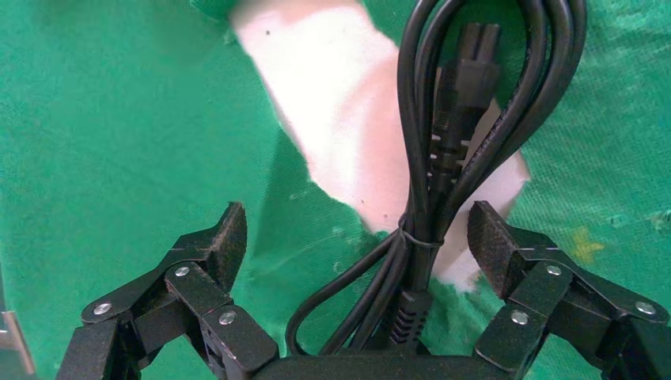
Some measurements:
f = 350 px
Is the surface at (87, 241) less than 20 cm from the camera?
no
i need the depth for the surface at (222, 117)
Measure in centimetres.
18.3 cm
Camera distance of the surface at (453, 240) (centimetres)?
15.2 cm
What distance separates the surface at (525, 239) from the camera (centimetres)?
12.0 cm
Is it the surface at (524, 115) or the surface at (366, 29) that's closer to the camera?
the surface at (524, 115)
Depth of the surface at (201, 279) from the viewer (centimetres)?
10.2 cm
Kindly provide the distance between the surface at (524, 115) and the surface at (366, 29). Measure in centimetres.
7.2 cm
